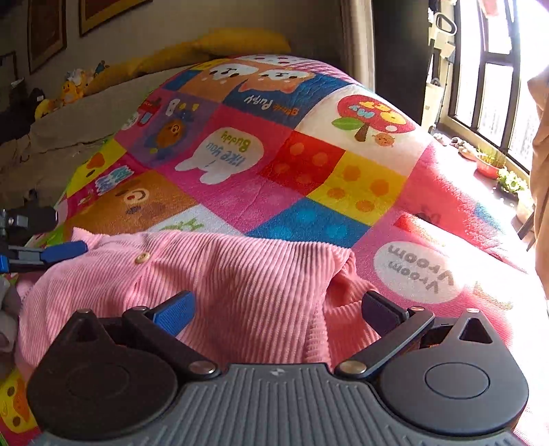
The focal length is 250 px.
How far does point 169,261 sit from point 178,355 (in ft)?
0.338

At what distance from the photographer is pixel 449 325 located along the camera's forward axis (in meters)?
0.073

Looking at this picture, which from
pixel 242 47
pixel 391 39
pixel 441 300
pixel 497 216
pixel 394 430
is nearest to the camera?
pixel 394 430

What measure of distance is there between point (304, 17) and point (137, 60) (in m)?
0.867

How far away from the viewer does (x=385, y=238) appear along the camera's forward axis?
249 mm

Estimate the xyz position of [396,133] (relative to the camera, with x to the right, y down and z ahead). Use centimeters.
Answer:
(17.4, -14.4, 32.9)

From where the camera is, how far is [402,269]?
0.699 feet

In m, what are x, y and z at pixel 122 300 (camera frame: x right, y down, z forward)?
(-0.086, 0.038, 0.119)

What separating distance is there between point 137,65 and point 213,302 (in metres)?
1.402

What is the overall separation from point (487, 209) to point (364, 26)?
0.707 metres

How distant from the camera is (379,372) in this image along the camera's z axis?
0.185 ft

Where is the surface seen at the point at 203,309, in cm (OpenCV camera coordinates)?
(-4.7, 5.0, 15.4)

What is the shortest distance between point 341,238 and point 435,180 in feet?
0.526

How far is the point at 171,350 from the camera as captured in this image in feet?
0.207

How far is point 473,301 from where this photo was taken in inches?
6.72

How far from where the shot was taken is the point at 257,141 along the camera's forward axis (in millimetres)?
396

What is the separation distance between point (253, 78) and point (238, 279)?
17.74 inches

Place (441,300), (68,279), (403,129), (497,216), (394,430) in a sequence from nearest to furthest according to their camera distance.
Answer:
(394,430) < (68,279) < (441,300) < (497,216) < (403,129)

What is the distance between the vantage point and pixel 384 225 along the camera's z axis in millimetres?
266

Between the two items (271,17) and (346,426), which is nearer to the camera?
(346,426)

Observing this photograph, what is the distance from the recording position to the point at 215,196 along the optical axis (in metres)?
0.316

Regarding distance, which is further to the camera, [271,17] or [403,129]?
[271,17]

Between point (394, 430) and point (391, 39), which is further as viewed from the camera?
point (391, 39)
